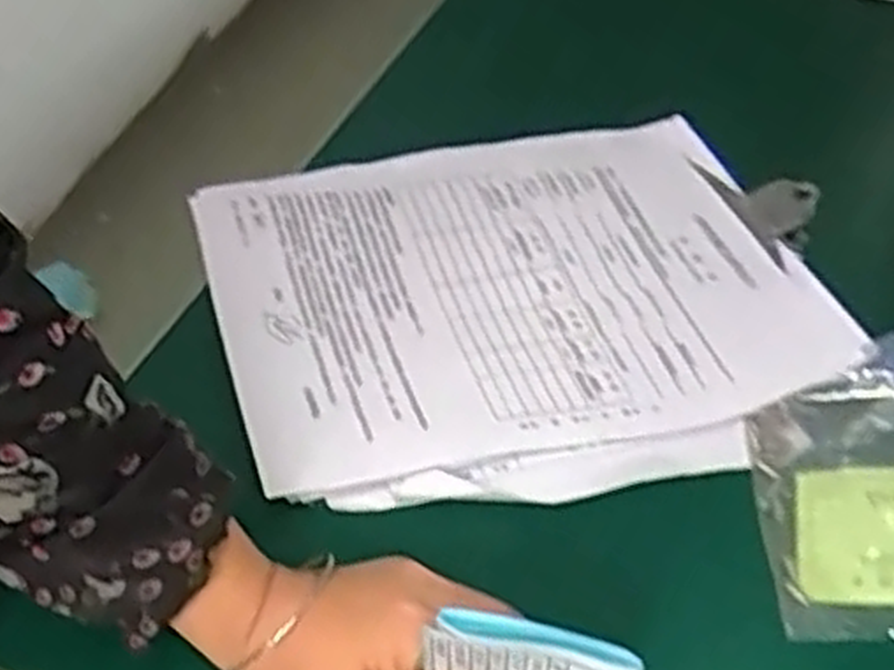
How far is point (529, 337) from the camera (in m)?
0.549
